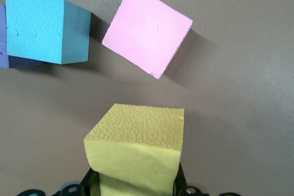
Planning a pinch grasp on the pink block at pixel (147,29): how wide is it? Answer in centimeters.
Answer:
6.4 centimeters
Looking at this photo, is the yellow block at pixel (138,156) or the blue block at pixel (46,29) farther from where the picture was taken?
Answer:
The blue block
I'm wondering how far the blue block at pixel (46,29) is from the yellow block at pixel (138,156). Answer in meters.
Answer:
0.154 meters
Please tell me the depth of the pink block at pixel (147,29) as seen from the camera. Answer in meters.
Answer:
0.187 meters
